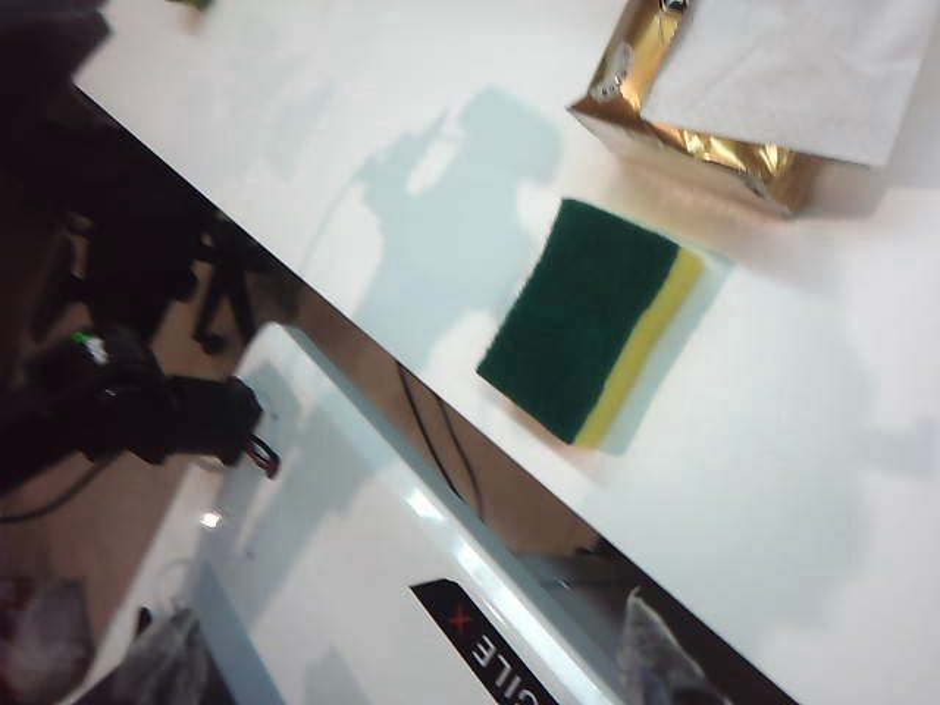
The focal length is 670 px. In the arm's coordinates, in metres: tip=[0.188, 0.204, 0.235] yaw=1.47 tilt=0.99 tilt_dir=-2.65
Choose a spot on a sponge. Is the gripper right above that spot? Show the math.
Sponge: at (608, 282)
Where the gripper would land: (825, 549)
Offset right in the image ≈ -0.072 m
Offset up in the image ≈ 0.112 m
Image right, in the arm's axes = (cos(yaw), sin(yaw)) = (cos(1.47), sin(1.47)) = (0.101, 0.995)
Image up, in the arm's axes = (-sin(yaw), cos(yaw)) = (-0.995, 0.101)
Move = offset right × image right + offset up × image up = -0.072 × (0.101, 0.995) + 0.112 × (-0.995, 0.101) = (-0.119, -0.060) m
New position = tip + move = (0.188, 0.204) + (-0.119, -0.060) = (0.069, 0.144) m
Distance to move = √((-0.119)² + (-0.060)²) = 0.133 m
Lined up (within 0.02 m)? 0.133 ≥ 0.02, so no
